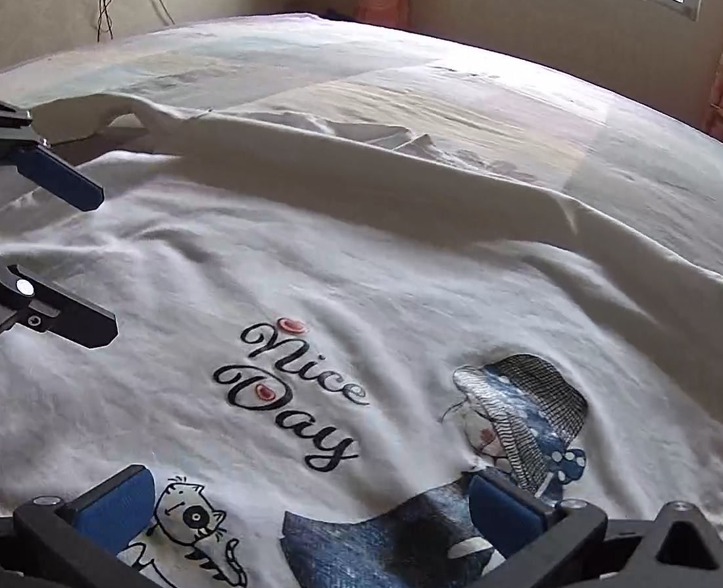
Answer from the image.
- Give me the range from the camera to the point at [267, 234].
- The camera is 0.297m from the point at [267, 234].
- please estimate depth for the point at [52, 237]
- It's about 0.277m away.
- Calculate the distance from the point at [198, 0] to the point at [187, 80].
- It comes to 1.809m.
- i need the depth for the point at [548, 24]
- That's 2.087m.
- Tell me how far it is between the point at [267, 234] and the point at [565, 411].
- roughly 0.197m
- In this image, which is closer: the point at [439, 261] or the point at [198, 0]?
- I'd say the point at [439, 261].
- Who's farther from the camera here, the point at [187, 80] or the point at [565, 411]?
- Farther: the point at [187, 80]
